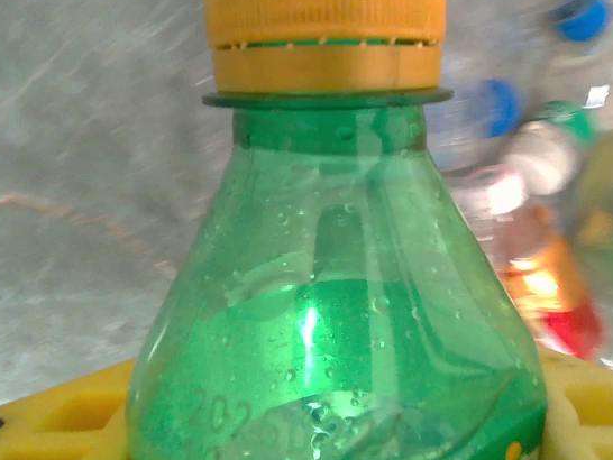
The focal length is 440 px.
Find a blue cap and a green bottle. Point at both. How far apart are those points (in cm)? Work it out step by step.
Blue cap: pixel (583, 19), depth: about 27.4 cm
Green bottle: pixel (339, 328), depth: about 5.5 cm
Offset in the image plane: about 19.8 cm
Depth offset = 27.4 - 5.5 = 21.9 cm
Straight-line distance = sqrt(offset in the image plane^2 + depth offset^2) = sqrt(19.8^2 + 21.9^2) = 29.5 cm
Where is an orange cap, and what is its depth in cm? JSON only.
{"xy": [313, 9], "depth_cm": 6.0}
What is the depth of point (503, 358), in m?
0.06
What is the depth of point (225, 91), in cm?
7.0
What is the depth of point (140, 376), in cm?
6.4
